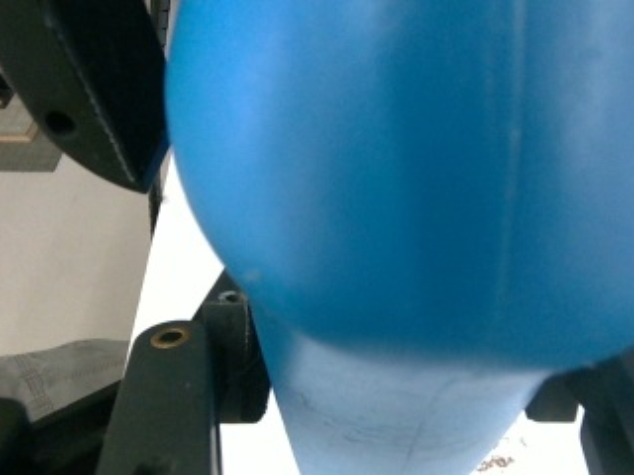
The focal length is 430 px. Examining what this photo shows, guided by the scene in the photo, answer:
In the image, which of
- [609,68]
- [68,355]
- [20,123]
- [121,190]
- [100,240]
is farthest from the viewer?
[20,123]

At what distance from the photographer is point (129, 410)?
5.9cm

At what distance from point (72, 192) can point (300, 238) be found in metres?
1.376

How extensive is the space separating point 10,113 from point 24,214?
0.414 metres

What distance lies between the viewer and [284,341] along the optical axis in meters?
0.057

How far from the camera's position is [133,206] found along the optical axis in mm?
1203

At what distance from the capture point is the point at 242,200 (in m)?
0.046

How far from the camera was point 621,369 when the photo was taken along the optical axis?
0.065 metres

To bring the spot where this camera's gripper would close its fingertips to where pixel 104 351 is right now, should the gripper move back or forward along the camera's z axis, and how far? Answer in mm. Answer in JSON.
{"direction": "forward", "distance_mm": 321}

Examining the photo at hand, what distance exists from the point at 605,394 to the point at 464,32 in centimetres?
6.3

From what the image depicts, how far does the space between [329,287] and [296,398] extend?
35 mm

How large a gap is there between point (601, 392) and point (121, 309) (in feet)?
3.605

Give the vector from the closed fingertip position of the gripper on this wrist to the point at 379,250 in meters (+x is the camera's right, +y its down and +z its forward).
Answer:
(-0.009, -0.005, -0.068)

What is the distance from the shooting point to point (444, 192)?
0.041 meters

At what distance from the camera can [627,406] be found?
6.0cm

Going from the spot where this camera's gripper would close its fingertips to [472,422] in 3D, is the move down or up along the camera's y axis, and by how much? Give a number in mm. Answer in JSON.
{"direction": "down", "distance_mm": 23}

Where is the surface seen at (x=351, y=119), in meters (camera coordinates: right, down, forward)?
(0.003, -0.011, 0.040)

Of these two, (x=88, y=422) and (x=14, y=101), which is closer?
(x=88, y=422)

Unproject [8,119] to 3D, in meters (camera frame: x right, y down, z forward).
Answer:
(-0.948, -0.364, 1.377)

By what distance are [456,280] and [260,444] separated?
0.263 metres

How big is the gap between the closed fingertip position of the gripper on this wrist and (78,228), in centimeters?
123.6

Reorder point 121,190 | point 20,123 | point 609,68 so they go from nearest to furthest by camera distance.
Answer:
point 609,68
point 121,190
point 20,123

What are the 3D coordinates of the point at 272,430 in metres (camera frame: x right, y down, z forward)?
(-0.028, 0.123, 0.275)

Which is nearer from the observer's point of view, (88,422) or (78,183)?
(88,422)

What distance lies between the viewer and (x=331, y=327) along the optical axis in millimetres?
48

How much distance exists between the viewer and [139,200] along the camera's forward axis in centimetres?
121.3

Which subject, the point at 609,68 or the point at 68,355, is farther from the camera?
the point at 68,355
